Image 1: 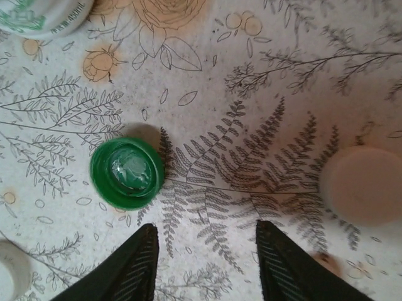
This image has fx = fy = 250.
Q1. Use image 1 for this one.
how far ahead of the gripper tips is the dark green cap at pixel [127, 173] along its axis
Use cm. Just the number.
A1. 5.1

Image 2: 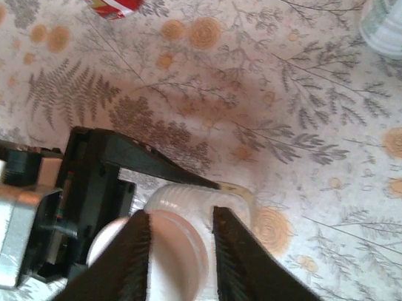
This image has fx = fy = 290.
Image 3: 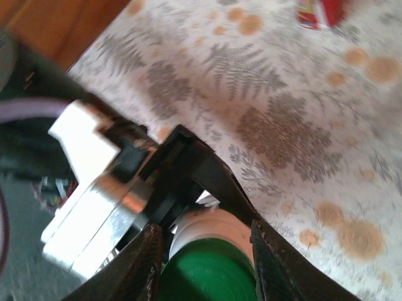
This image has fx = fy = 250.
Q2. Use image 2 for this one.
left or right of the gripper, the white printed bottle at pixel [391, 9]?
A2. right

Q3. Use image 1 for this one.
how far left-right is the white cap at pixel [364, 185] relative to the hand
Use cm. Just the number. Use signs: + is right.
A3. 7.7

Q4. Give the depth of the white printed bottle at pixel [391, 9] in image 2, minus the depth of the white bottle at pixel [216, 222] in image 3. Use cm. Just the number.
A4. 8.3

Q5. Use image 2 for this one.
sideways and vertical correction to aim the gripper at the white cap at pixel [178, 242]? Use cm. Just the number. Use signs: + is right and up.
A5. [-0.1, -1.2]

